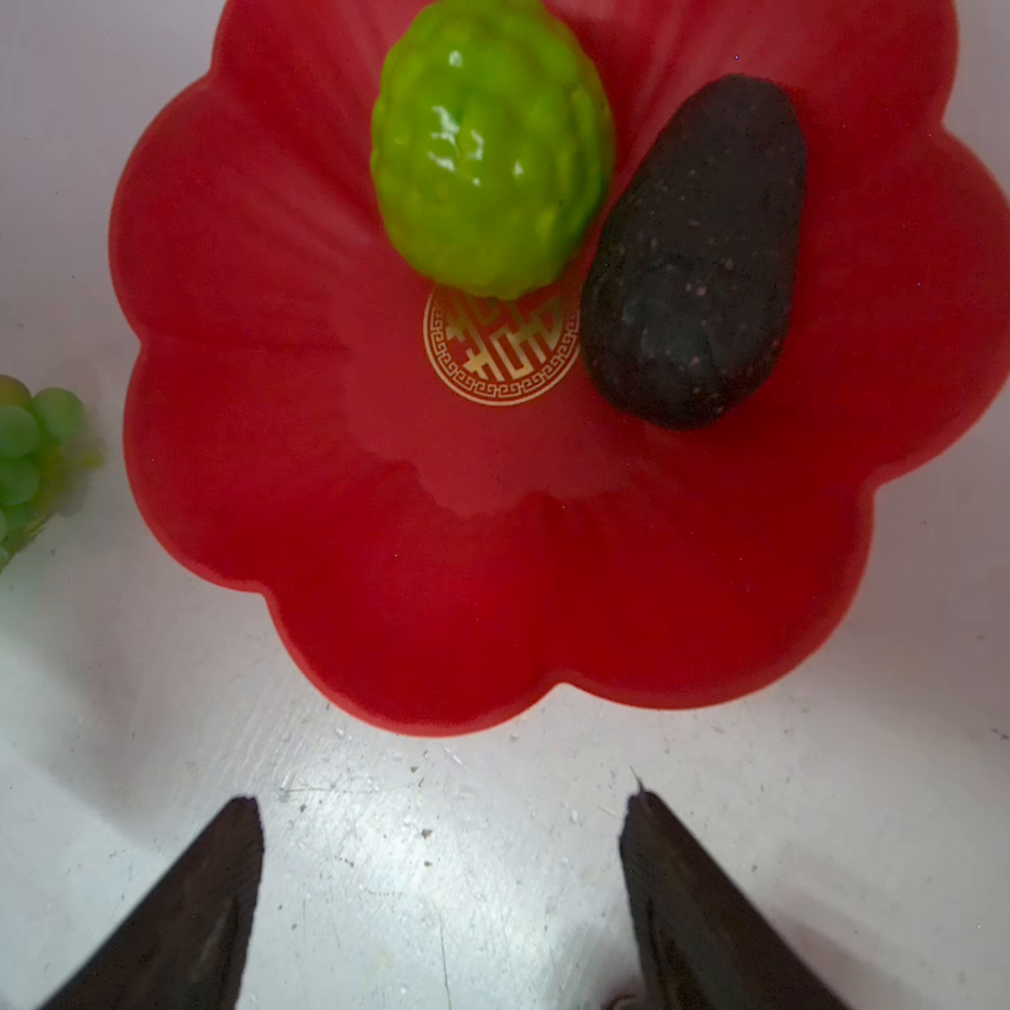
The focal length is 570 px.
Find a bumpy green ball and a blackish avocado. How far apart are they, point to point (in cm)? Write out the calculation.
Bumpy green ball: at (494, 124), depth ≈ 15.6 cm
Blackish avocado: at (690, 282), depth ≈ 14.6 cm
Difference in the image plane ≈ 6.7 cm
Depth difference = 15.6 − 14.6 = 1.0 cm
Straight-line distance = √(difference in the image plane² + depth difference²) = √(6.7² + 1.0²) = 6.8 cm
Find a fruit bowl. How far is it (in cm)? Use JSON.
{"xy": [387, 465], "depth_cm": 21.3}
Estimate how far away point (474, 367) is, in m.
0.211
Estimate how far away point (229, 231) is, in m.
0.214
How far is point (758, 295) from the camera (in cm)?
14.5
